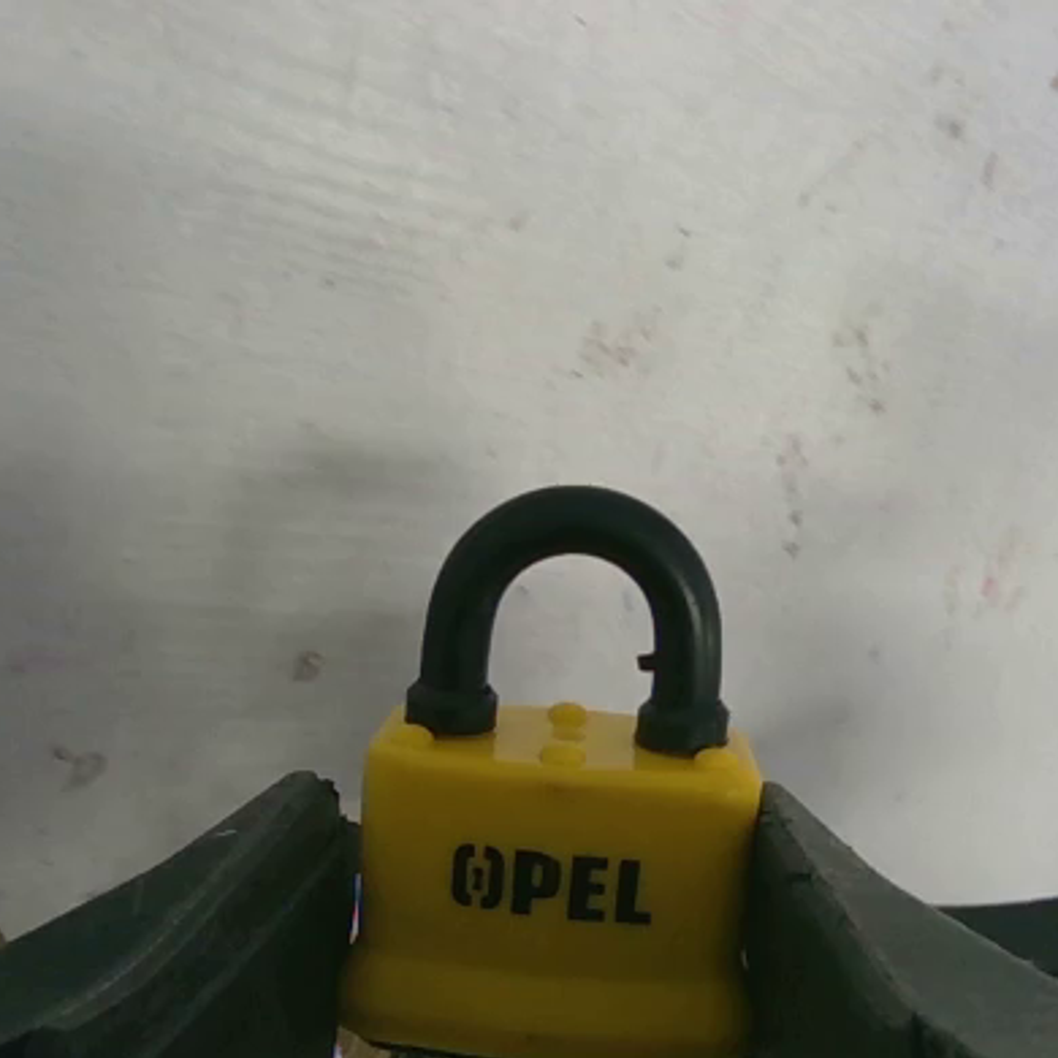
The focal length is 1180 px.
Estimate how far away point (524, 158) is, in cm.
18.0
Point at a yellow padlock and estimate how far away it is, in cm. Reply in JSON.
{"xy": [557, 815], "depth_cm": 12.4}
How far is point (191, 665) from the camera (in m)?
0.173
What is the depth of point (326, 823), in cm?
13.3
